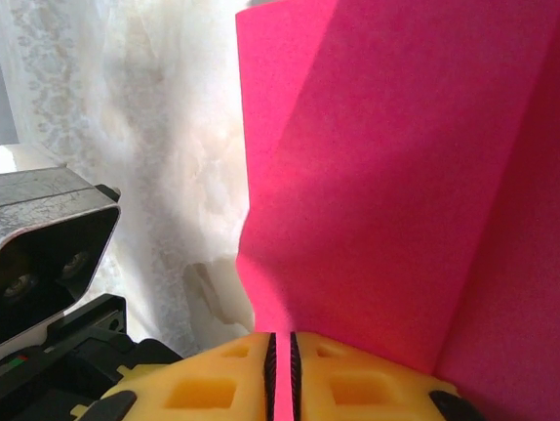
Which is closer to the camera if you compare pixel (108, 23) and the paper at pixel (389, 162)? the paper at pixel (389, 162)
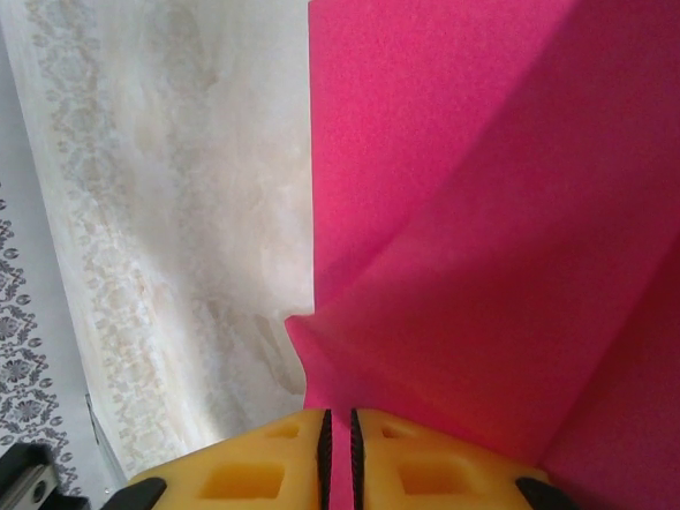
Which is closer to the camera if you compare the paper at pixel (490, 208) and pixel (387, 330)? the paper at pixel (490, 208)
